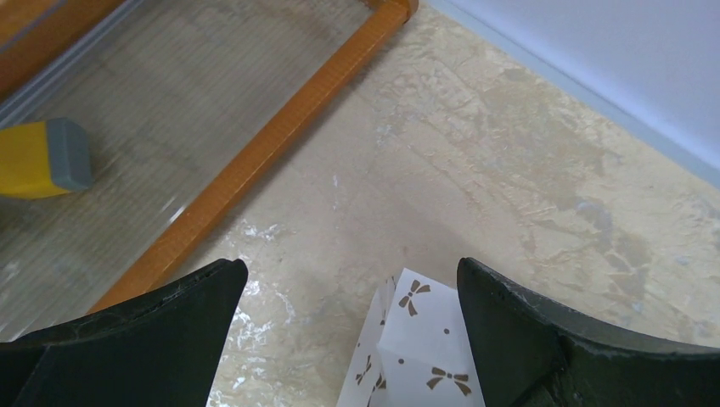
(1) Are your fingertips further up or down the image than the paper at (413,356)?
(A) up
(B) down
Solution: A
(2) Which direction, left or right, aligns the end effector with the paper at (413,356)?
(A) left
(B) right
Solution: B
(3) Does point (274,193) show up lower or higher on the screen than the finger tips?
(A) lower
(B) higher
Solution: B
